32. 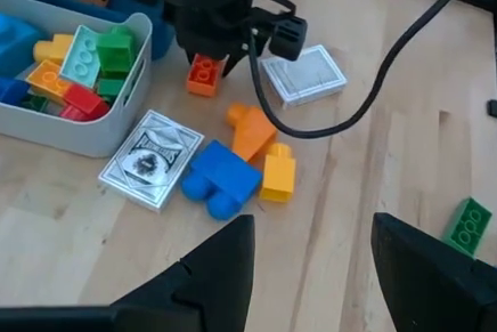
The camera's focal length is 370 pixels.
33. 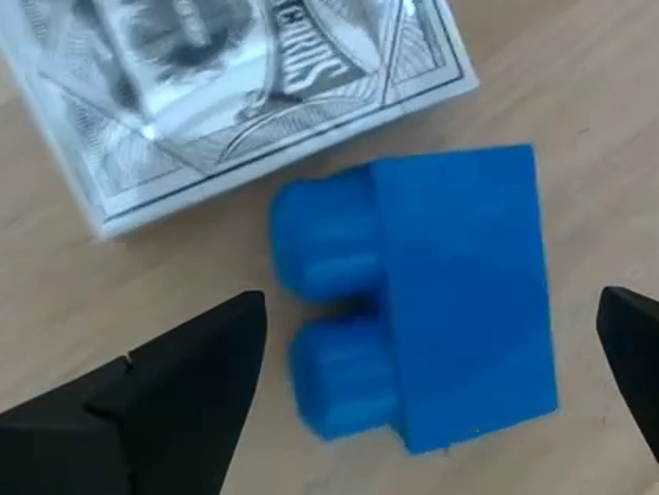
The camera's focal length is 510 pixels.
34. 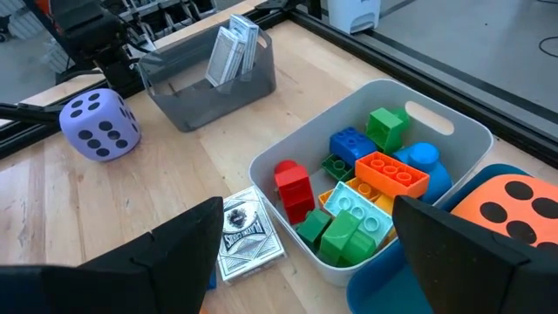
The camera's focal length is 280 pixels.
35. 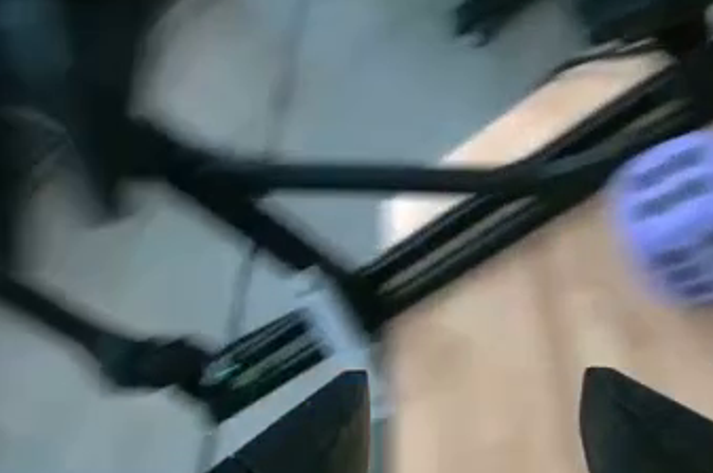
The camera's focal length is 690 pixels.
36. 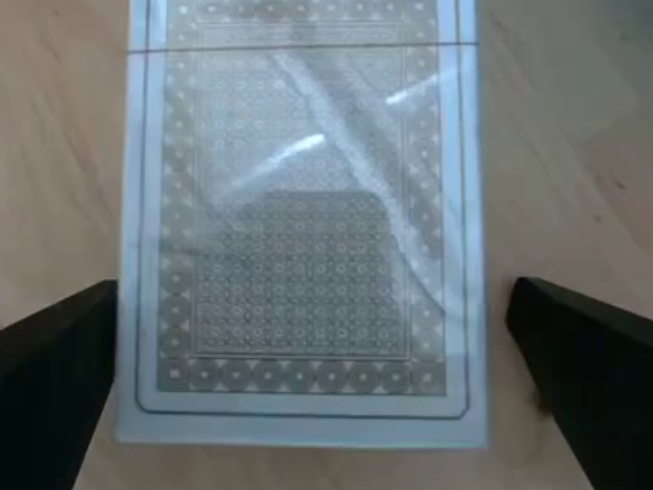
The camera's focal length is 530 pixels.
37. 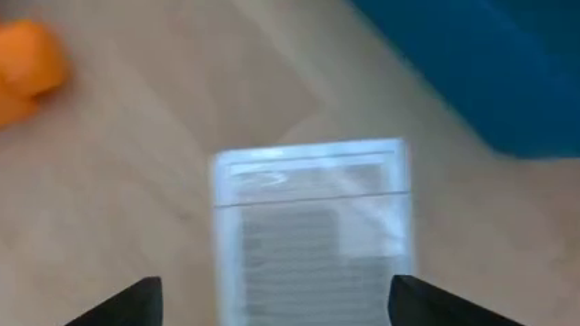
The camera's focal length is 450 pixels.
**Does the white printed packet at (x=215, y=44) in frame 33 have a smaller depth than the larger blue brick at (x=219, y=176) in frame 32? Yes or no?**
yes

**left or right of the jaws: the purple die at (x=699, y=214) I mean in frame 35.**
right

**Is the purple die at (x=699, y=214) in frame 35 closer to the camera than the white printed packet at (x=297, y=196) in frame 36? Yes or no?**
no

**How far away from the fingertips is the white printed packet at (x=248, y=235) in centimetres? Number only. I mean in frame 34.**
20.0

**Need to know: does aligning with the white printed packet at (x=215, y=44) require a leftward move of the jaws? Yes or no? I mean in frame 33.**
yes

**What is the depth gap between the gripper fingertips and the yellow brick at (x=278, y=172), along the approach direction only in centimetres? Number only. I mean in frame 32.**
25.1

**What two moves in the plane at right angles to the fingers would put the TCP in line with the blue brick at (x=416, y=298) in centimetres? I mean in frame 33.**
left: 0.3, up: 0.3

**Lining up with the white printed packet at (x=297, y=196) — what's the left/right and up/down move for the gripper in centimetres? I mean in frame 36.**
left: 0.5, up: 2.3

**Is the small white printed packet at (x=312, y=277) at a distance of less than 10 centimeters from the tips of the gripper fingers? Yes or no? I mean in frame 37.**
yes

